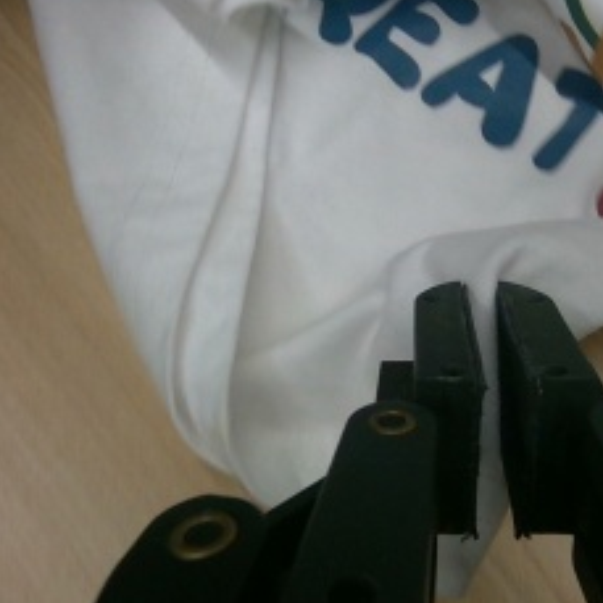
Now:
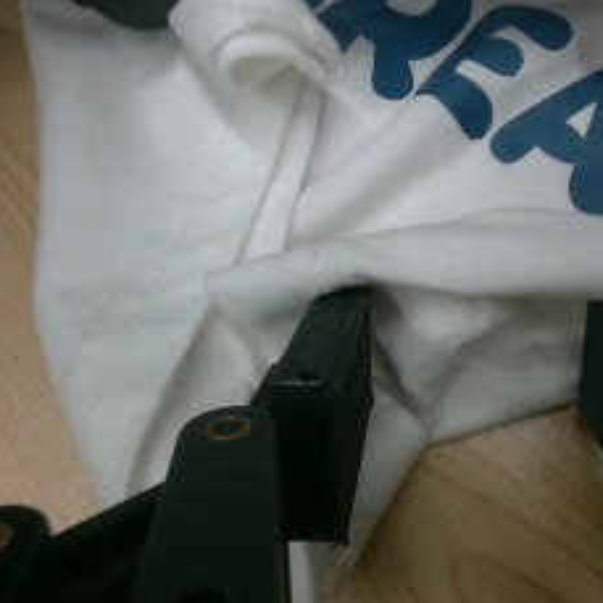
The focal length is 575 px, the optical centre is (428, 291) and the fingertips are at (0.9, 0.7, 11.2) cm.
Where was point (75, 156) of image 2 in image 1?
[80, 81]
